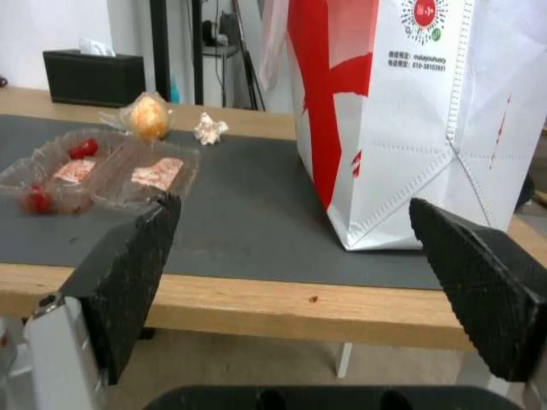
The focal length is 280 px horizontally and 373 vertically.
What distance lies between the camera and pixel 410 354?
1220mm

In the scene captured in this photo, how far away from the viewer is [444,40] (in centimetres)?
27.2

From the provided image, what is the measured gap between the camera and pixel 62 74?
2.331ft

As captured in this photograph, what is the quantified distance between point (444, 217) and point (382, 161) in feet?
0.69

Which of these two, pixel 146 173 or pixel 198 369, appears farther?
pixel 198 369

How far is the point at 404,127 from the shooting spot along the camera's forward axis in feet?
0.96

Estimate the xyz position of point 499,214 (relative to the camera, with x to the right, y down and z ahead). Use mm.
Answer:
(269, 11, 329)

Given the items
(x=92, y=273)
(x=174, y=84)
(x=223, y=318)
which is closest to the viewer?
(x=92, y=273)

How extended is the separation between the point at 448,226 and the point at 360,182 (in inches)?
8.40

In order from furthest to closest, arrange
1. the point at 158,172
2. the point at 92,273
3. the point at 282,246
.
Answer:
the point at 158,172, the point at 282,246, the point at 92,273

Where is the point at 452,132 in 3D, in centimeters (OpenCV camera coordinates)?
(18.9, -5.5, 29.3)

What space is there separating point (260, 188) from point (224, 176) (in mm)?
66

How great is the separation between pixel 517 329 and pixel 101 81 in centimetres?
86.3

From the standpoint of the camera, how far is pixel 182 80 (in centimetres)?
140.5

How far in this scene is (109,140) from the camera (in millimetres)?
489

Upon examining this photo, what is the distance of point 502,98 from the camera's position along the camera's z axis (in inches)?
11.30

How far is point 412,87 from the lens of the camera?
0.28m

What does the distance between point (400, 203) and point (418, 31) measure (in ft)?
0.44

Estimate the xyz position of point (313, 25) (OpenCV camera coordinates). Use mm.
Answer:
(45, -150, 314)

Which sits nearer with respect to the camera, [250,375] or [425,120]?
[425,120]

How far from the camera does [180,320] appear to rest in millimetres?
258

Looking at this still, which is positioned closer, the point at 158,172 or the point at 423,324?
the point at 423,324
